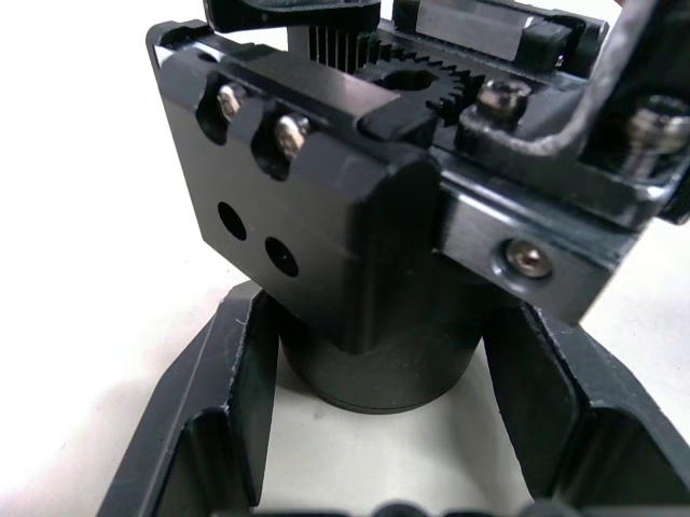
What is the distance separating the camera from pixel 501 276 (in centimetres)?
5.1

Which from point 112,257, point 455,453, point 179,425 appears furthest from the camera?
point 112,257

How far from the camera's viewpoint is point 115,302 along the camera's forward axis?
0.106 metres

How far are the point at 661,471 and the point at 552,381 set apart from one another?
0.016m

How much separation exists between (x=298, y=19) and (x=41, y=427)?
93 mm

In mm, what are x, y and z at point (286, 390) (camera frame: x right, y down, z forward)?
(-13, 29, 92)

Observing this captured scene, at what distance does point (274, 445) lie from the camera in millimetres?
87

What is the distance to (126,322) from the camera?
0.102 metres

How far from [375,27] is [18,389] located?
0.338ft

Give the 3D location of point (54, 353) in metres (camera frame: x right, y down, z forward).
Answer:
(-0.067, 0.022, 0.097)

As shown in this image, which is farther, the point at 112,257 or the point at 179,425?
the point at 112,257

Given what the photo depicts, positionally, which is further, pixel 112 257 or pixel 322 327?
pixel 112 257

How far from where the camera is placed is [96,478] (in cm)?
7.9

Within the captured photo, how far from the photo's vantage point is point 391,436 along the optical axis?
0.290 feet

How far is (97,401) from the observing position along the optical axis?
0.089 m

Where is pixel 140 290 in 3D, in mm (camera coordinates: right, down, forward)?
(-53, 8, 109)

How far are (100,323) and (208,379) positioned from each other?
0.057 metres

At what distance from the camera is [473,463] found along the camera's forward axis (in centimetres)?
8.5

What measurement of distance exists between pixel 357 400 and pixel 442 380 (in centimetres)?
1.8

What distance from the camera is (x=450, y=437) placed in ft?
0.288

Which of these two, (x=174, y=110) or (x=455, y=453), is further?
(x=455, y=453)

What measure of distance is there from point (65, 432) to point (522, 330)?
9.1 cm

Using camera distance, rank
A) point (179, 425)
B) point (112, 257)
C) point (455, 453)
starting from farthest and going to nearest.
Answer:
point (112, 257) → point (455, 453) → point (179, 425)
